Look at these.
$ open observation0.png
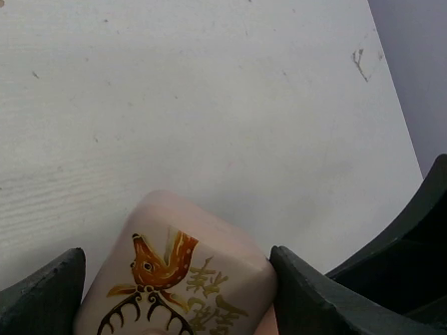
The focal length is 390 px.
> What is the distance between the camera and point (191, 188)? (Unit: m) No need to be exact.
Somewhere near 0.30m.
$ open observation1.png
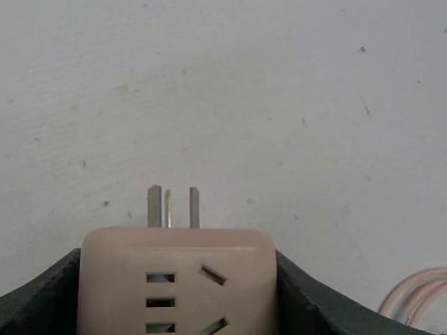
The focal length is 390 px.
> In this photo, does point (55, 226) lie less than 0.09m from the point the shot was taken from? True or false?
false
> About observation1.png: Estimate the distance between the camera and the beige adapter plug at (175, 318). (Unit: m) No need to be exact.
Roughly 0.10m.
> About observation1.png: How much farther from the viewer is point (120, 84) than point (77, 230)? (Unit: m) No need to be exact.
Point (120, 84) is farther by 0.03m.
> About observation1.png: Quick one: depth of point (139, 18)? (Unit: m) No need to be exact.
Point (139, 18) sits about 0.20m away.
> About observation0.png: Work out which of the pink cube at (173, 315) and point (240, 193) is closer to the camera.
the pink cube at (173, 315)
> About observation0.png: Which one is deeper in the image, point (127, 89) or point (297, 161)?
Point (297, 161) lies farther out.
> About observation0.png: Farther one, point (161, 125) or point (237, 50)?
Looks like point (237, 50).
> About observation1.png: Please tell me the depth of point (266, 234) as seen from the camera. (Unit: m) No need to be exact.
It's roughly 0.11m from the lens.
